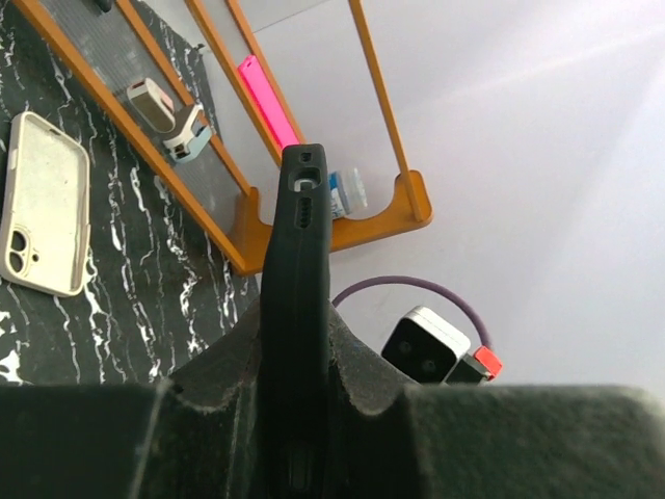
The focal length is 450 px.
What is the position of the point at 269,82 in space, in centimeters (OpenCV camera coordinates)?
(-7.2, -19.0, 50.8)

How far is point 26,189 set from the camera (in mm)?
340

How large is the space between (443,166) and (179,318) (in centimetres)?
48.4

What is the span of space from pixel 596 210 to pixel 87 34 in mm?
724

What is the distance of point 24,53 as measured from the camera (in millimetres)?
382

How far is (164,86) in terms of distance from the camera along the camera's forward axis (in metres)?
0.587

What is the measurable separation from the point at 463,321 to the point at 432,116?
34.0 centimetres

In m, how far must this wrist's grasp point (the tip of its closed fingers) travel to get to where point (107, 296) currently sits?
0.324

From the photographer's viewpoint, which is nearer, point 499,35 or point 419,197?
point 419,197

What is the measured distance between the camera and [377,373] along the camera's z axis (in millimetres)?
86

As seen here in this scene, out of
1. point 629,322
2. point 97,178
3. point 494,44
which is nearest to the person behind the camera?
point 97,178

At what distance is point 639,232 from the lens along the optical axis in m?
0.691

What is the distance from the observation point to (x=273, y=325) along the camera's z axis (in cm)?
8.5

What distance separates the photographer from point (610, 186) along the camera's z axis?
0.701 metres

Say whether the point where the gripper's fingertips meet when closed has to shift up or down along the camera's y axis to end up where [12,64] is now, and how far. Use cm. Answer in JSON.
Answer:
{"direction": "up", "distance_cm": 17.8}

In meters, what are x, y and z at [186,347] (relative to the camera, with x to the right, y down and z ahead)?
(-0.170, 0.114, 0.511)

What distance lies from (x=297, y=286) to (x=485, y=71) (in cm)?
75.9

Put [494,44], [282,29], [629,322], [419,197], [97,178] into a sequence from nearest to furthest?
[97,178]
[419,197]
[629,322]
[494,44]
[282,29]

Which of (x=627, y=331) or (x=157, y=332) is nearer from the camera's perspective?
(x=157, y=332)

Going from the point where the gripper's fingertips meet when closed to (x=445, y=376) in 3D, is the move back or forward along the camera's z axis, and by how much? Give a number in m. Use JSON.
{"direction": "forward", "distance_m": 0.131}

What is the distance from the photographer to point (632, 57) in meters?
0.697

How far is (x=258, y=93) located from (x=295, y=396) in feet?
1.480

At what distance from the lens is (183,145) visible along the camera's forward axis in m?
0.546

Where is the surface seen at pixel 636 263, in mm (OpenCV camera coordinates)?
(449, 21, 691)

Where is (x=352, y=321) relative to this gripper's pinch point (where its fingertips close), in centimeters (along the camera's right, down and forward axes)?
(4.7, 10.6, 63.3)

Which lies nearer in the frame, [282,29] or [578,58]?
[578,58]

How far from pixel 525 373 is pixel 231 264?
1.616 feet
